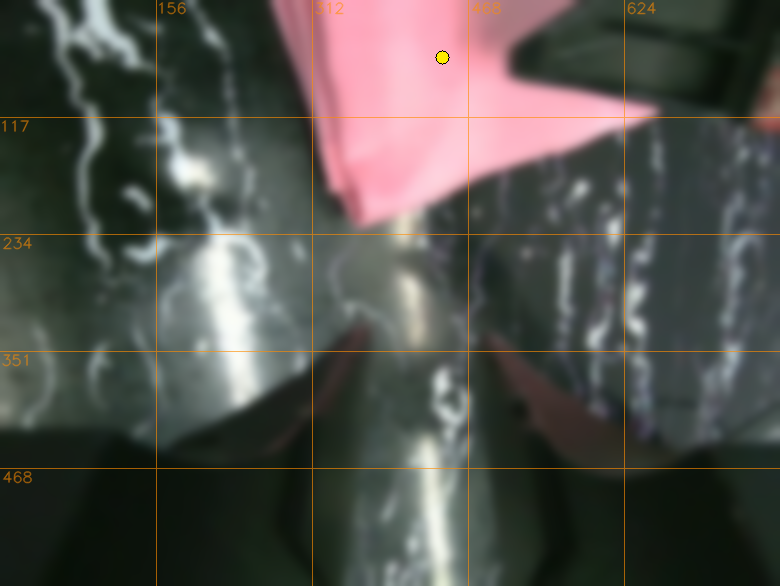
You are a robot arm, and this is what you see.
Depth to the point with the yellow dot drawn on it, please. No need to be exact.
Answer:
About 0.23 metres
